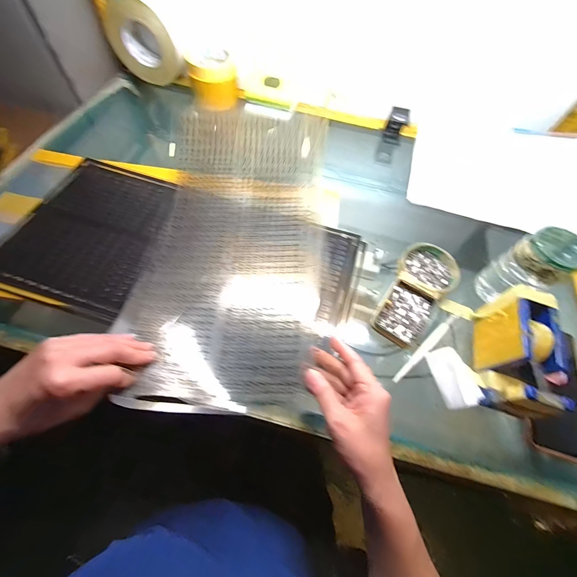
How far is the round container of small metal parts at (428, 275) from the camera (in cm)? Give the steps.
Edge pixels: (403, 253), (455, 286)
Actual size ≈ 9.2 cm
Apparent size = sqrt((455 - 403)^2 + (286 - 253)^2) = 62 px
Focal length ≈ 280 px
Depth = focal length * actual size / apparent size = 280 * 9.2 / 62 = 41.5 cm
